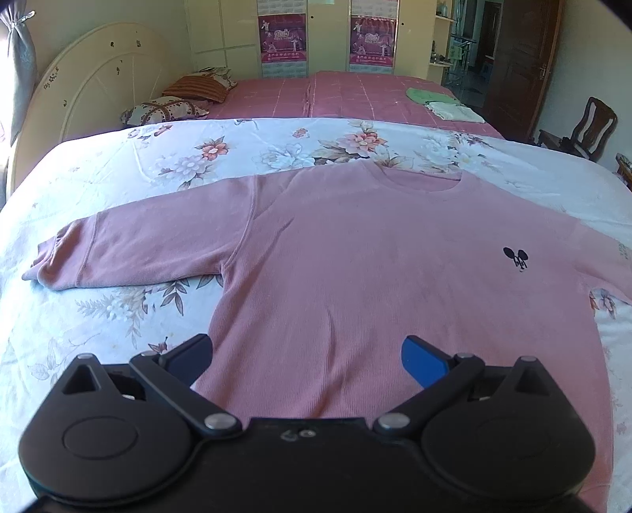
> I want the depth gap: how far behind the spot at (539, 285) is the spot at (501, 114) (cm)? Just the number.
217.5
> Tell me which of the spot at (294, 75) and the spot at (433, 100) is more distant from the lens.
spot at (294, 75)
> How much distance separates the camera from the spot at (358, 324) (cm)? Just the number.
28.2
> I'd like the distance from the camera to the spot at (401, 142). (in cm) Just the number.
51.4
